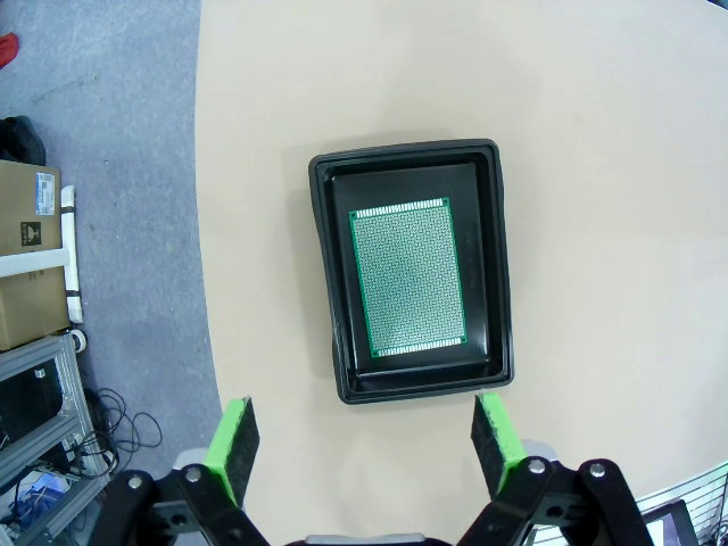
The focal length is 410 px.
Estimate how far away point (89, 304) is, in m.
1.216
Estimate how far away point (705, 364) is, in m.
0.334
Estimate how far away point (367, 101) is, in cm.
30.8
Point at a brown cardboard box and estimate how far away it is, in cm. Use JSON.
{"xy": [34, 312], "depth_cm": 101.2}
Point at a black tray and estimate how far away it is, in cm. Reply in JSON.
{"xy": [458, 170], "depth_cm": 30.8}
